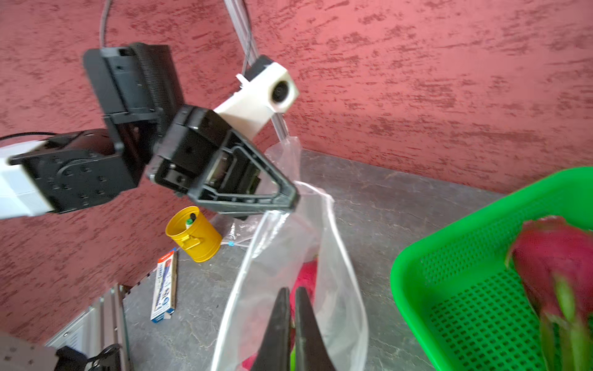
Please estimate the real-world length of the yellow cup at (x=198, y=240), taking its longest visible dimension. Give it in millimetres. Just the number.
147
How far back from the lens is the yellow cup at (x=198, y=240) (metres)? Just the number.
0.531
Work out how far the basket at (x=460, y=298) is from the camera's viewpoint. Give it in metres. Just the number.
0.326
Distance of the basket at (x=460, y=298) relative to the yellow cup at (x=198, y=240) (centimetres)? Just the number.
54.5
